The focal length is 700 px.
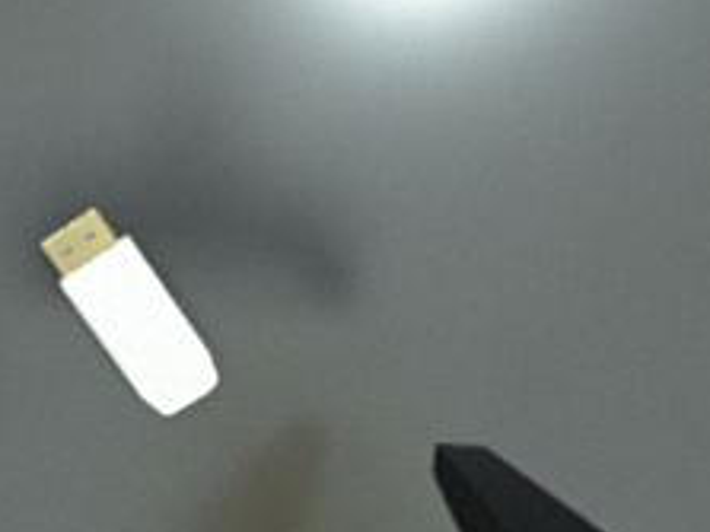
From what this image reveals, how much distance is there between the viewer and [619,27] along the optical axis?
0.537 feet

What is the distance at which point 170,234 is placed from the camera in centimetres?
15.2

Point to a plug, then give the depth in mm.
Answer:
(132, 313), 145 mm

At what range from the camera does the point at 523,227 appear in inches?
6.69

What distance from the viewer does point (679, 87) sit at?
0.557ft
